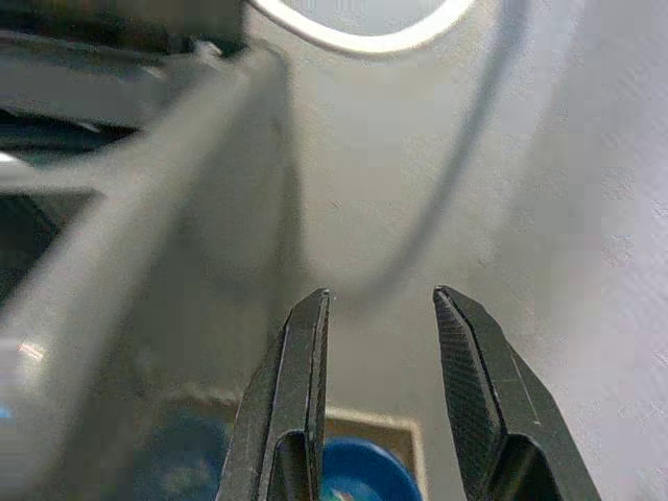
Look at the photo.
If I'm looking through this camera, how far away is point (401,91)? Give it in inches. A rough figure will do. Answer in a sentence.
The estimated depth of point (401,91) from the camera is 21 in.
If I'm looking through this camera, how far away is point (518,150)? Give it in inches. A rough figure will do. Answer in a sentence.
The estimated depth of point (518,150) from the camera is 22 in.
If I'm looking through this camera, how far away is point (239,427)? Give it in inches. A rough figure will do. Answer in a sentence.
The estimated depth of point (239,427) from the camera is 3 in.
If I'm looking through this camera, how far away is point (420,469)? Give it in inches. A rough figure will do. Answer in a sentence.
The estimated depth of point (420,469) from the camera is 32 in.
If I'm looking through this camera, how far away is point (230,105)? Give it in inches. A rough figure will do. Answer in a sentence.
The estimated depth of point (230,105) from the camera is 12 in.
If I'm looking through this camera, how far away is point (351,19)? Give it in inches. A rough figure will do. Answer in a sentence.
The estimated depth of point (351,19) from the camera is 20 in.
